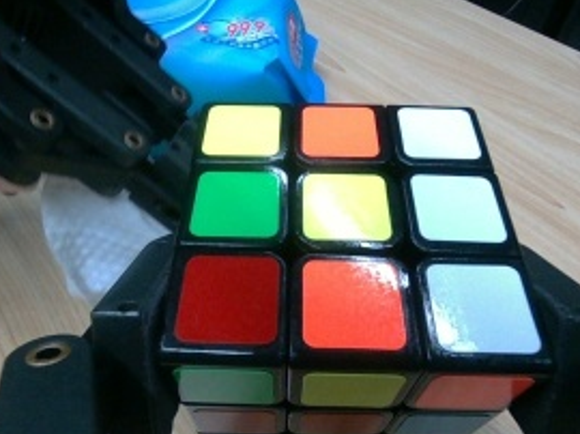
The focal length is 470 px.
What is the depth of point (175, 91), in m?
0.141
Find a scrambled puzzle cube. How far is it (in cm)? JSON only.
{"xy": [344, 230], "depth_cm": 6.9}
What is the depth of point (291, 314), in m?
0.061
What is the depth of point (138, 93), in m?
0.141
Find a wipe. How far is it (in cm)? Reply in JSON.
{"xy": [93, 239], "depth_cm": 13.8}
